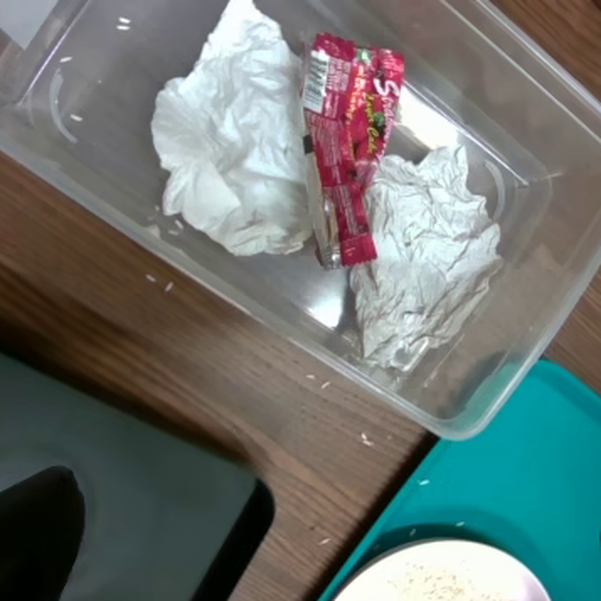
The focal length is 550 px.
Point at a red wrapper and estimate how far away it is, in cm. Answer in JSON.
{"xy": [352, 85], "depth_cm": 32.4}
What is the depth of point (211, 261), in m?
0.345
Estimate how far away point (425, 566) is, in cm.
38.7
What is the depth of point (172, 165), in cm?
30.8
